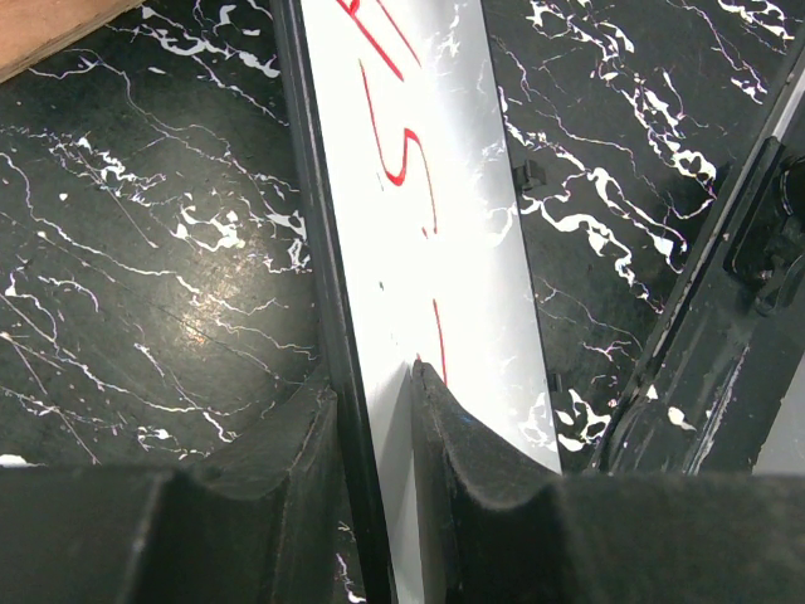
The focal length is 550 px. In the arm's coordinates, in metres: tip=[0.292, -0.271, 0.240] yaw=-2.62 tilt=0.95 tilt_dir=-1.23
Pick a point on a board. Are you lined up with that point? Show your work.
Board: pixel (8, 32)
Where the gripper would land if lowered vertically: (376, 371)
Error right in the image ≈ -0.177 m
Error up in the image ≈ 0.190 m
Image right, in the arm's axes = (cos(yaw), sin(yaw)) = (cos(-2.62), sin(-2.62)) = (-0.867, -0.498)
Image up, in the arm's axes = (-sin(yaw), cos(yaw)) = (0.498, -0.867)
Move = error right · image right + error up · image up = -0.177 · (-0.867, -0.498) + 0.190 · (0.498, -0.867) = (0.248, -0.077) m
Target = tip + move = (0.292, -0.271) + (0.248, -0.077) = (0.540, -0.348) m
Length of the move = √(0.248² + (-0.077)²) = 0.260 m
Lined up (within 0.02 m)? 0.260 ≥ 0.02, so no
